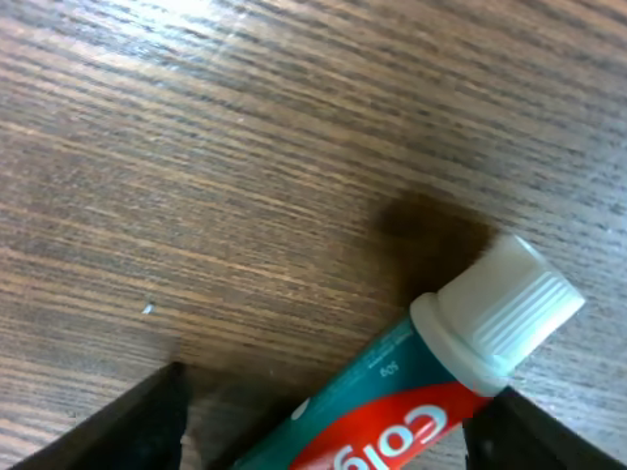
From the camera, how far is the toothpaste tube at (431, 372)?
7.0 cm.
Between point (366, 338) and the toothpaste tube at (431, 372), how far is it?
2.4 cm.
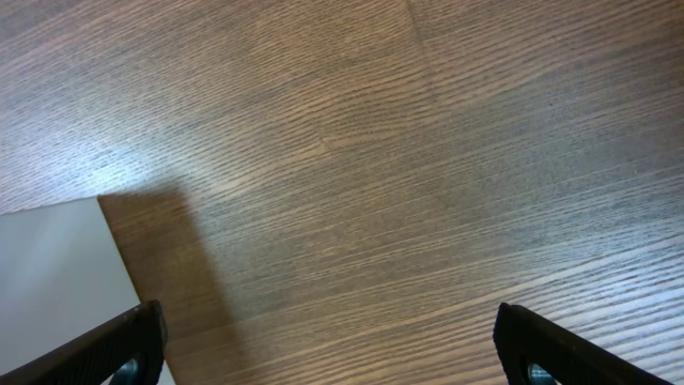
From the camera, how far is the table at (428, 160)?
21.7 cm.
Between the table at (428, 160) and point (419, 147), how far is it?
1.0 cm.
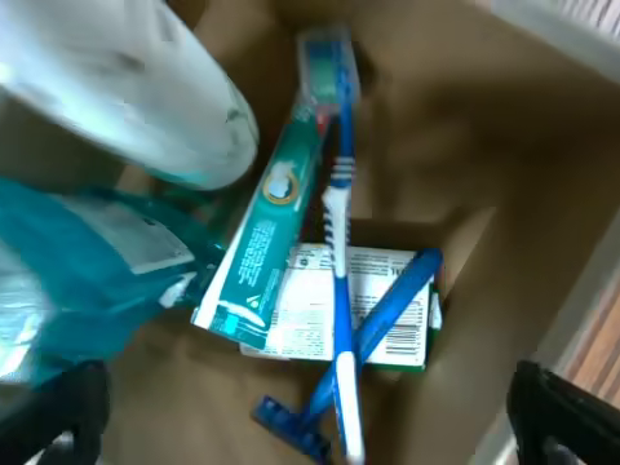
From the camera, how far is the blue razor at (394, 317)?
18.3 cm.
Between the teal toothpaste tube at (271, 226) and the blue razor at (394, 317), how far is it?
6.6 cm.
